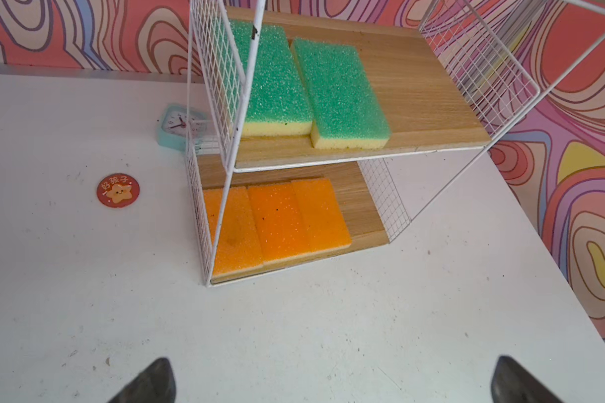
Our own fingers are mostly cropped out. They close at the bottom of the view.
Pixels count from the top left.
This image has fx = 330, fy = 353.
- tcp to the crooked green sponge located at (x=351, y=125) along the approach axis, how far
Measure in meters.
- 0.216m
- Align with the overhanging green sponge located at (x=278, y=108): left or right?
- Left
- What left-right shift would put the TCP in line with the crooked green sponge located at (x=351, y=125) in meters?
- Right by 0.020m
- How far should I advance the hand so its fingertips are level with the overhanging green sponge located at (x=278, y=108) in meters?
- 0.203m
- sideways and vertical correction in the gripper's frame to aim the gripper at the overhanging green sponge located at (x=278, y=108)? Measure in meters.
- Left by 0.040m, up by 0.022m
